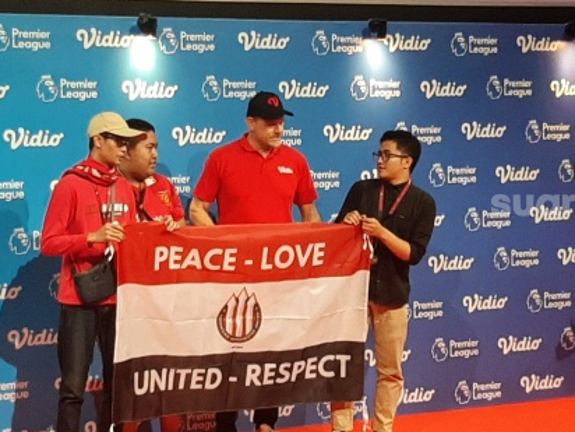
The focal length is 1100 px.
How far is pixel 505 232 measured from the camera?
669 centimetres

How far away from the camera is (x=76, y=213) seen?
492 cm

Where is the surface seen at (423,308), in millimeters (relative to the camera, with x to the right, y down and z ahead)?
(801, 542, 6528)

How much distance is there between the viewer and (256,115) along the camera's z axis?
5.45 m

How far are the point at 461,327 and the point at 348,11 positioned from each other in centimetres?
200

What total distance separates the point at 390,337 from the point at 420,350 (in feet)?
3.56

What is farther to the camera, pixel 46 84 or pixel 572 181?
pixel 572 181

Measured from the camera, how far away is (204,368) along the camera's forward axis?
204 inches

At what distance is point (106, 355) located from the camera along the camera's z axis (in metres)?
5.12

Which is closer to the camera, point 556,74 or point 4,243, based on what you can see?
point 4,243

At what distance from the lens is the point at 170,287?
16.7 ft

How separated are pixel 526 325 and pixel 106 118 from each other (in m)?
3.12

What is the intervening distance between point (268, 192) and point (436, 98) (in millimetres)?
1509

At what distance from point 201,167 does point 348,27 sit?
3.88 ft

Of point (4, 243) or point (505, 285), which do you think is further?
point (505, 285)

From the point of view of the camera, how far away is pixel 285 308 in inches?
209

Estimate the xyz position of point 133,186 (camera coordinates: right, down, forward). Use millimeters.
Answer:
(-737, -140, 5260)

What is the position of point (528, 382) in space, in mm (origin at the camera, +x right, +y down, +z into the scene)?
(1466, 1012, 6772)

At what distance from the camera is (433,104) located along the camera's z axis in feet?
21.4

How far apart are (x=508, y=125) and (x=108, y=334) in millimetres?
2909

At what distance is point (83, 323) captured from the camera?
16.3 feet
